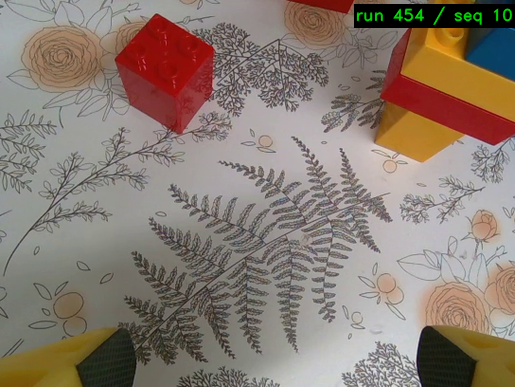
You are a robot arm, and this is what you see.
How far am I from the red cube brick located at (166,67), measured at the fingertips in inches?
5.0 inches
